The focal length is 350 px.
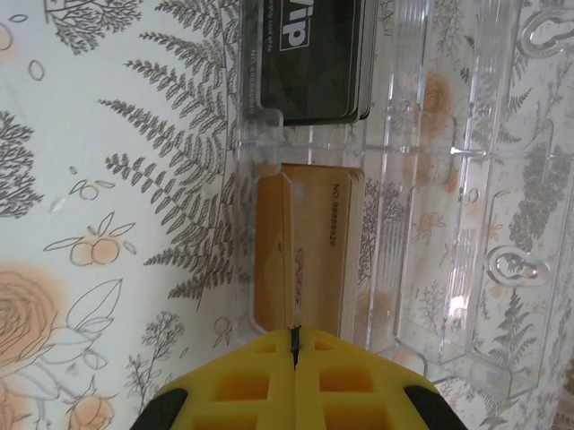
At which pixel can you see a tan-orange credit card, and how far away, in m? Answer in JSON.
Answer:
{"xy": [272, 250], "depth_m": 0.165}

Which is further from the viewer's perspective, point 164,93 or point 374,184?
point 374,184

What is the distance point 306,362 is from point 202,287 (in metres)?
0.104

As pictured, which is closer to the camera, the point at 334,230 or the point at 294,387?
the point at 294,387

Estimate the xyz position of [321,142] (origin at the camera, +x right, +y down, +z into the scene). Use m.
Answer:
(0.017, -0.039, 0.189)

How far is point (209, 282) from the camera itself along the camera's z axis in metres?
0.168

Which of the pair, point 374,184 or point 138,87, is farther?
point 374,184

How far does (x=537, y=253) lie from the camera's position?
13.73 inches

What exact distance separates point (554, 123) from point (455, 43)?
167 mm

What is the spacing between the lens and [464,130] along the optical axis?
25.2 centimetres

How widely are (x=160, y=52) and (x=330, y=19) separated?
0.226 feet

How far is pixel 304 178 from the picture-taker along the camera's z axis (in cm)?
14.8

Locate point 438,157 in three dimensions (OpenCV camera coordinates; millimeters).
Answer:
(103, -40, 242)

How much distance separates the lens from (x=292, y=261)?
15.6 centimetres

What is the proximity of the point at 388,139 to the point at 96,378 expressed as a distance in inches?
7.72

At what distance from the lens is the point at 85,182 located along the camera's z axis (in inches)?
5.27

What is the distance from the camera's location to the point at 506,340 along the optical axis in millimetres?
344

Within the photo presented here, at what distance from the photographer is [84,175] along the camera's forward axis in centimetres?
13.3
